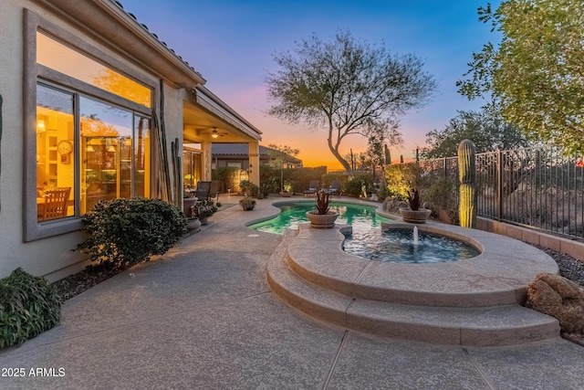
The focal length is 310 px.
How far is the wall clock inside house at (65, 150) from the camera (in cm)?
494.9
